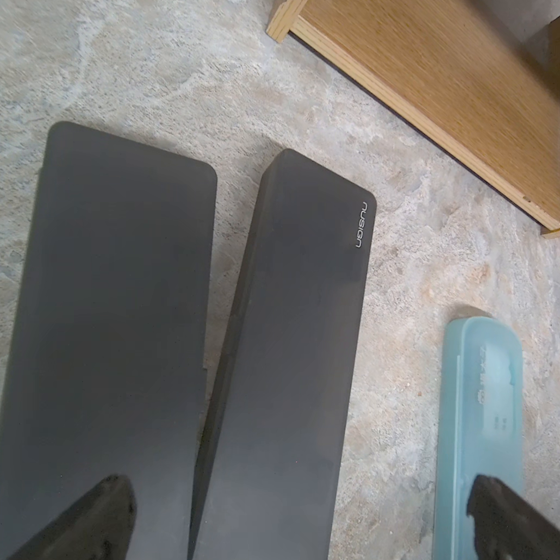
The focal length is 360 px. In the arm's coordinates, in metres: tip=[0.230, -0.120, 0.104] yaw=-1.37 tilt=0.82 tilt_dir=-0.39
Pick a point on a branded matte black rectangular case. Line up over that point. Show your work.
Branded matte black rectangular case: at (275, 422)
Where the gripper would land: (214, 434)
Gap right in the picture: about 0.029 m
Gap up in the picture: about 0.003 m
Picture right, in the arm's axes = (cos(yaw), sin(yaw)) = (cos(-1.37), sin(-1.37)) = (0.199, -0.980)
Picture up, in the arm's axes = (-sin(yaw), cos(yaw)) = (0.980, 0.199)
Move = gap right * picture right + gap up * picture up = 0.029 * (0.199, -0.980) + 0.003 * (0.980, 0.199) = (0.009, -0.028) m
Goal = tip + move = (0.230, -0.120) + (0.009, -0.028) = (0.239, -0.148) m
Distance to move = sqrt(0.009^2 + (-0.028)^2) = 0.029 m
Lined up before the move (within 0.02 m)? 0.029 >= 0.02, so no
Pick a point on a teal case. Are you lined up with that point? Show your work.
Teal case: at (478, 426)
Where the gripper would land: (214, 434)
Gap right in the picture: about 0.185 m
Gap up in the picture: about -0.014 m (measured in the arm's xy plane; from this camera angle, the point appears above the landing spot)
Picture right, in the arm's axes = (cos(yaw), sin(yaw)) = (cos(-1.37), sin(-1.37)) = (0.199, -0.980)
Picture up, in the arm's axes = (-sin(yaw), cos(yaw)) = (0.980, 0.199)
Move = gap right * picture right + gap up * picture up = 0.185 * (0.199, -0.980) + (-0.014) * (0.980, 0.199) = (0.023, -0.184) m
Goal = tip + move = (0.230, -0.120) + (0.023, -0.184) = (0.253, -0.304) m
Distance to move = sqrt(0.023^2 + (-0.184)^2) = 0.185 m
Lined up (within 0.02 m)? 0.185 >= 0.02, so no
